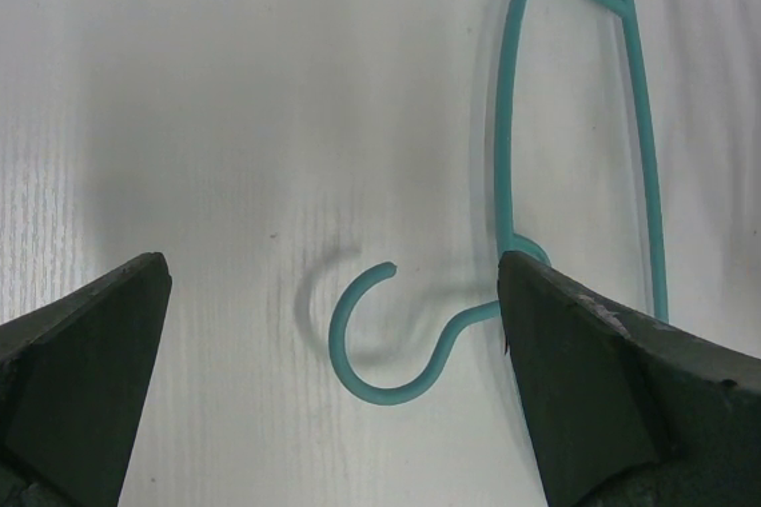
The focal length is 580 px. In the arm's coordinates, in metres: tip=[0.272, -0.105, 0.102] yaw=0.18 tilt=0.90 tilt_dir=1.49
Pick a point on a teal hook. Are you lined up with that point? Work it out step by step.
Teal hook: pixel (618, 0)
Where the gripper would land if lowered straight down: (265, 234)
Offset right in the picture ≈ 0.174 m
Offset up in the picture ≈ 0.110 m
Picture right, in the arm's axes = (cos(yaw), sin(yaw)) = (cos(0.18), sin(0.18)) = (0.984, 0.179)
Picture up, in the arm's axes = (-sin(yaw), cos(yaw)) = (-0.179, 0.984)
Move = offset right * picture right + offset up * picture up = 0.174 * (0.984, 0.179) + 0.110 * (-0.179, 0.984) = (0.152, 0.139) m
Goal = tip + move = (0.272, -0.105) + (0.152, 0.139) = (0.424, 0.034) m
Distance to move = sqrt(0.152^2 + 0.139^2) = 0.206 m
Lined up (within 0.02 m)? 0.206 >= 0.02, so no
